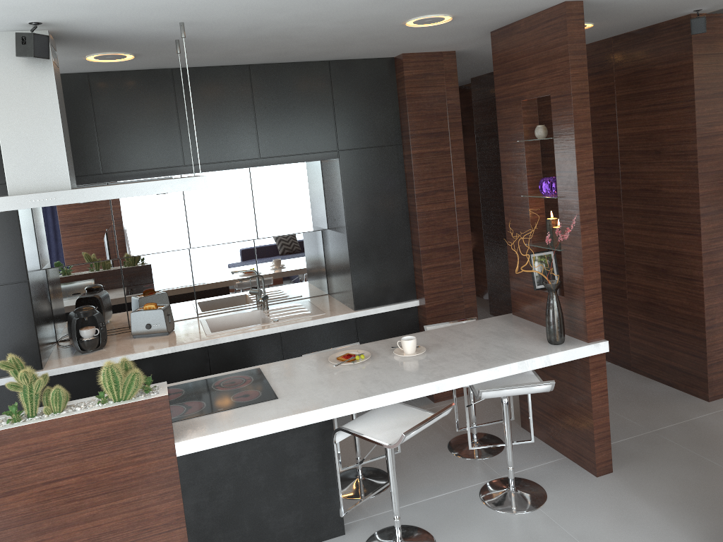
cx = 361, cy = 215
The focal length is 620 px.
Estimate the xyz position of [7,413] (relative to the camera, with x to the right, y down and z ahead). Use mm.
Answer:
(-1417, 792, 2496)

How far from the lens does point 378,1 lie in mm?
2783

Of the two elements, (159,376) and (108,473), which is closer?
(108,473)

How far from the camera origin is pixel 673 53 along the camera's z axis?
4090 mm

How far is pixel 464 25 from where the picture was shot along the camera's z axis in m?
3.55

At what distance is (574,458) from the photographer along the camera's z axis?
141 inches

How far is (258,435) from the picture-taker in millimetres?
2740

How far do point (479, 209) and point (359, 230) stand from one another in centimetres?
318

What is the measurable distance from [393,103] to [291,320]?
5.66 ft

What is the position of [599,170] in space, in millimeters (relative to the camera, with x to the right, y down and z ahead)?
(1870, -353, 4893)

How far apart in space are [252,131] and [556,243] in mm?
2079

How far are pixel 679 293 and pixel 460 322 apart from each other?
5.13 feet

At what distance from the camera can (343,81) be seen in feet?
14.4

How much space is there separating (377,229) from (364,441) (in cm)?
146

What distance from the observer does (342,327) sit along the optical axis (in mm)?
4487

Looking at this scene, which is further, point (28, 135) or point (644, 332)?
point (644, 332)

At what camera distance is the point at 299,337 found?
4387 millimetres

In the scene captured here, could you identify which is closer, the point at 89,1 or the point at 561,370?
the point at 89,1

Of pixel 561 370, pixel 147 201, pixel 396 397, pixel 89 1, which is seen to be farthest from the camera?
pixel 147 201

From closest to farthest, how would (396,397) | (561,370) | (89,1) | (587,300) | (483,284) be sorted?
(89,1), (396,397), (587,300), (561,370), (483,284)

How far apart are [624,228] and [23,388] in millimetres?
4056

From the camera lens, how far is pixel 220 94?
4.11m

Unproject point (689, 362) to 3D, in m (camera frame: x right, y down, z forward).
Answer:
(2.26, 1.01, 4.29)
